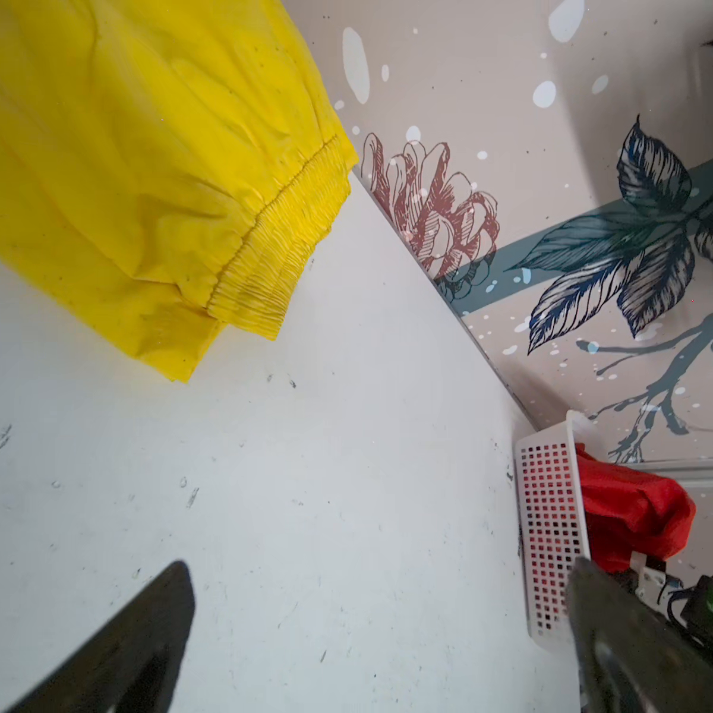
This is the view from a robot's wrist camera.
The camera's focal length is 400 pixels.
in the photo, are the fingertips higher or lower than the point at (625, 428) lower
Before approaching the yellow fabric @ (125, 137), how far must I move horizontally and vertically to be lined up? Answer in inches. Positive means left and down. 5.5, -3.4
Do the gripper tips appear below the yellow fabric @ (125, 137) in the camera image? yes
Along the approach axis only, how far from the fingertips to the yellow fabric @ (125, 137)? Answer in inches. 7.5
